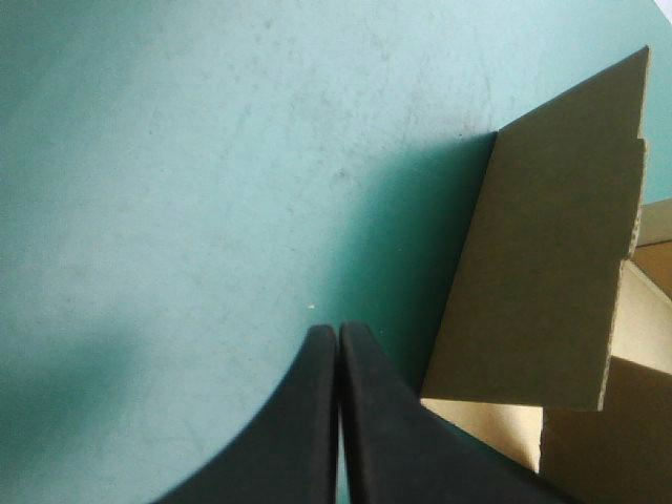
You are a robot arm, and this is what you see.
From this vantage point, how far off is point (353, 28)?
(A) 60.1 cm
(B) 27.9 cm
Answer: B
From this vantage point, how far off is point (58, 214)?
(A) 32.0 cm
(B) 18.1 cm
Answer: B
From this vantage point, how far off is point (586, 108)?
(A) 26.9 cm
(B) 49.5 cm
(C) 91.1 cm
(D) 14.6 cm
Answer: A
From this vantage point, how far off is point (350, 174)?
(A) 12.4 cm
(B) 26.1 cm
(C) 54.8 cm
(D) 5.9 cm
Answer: B
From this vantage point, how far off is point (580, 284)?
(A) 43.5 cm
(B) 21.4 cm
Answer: B
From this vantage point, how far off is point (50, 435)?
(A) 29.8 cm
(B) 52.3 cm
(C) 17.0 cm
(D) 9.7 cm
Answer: C
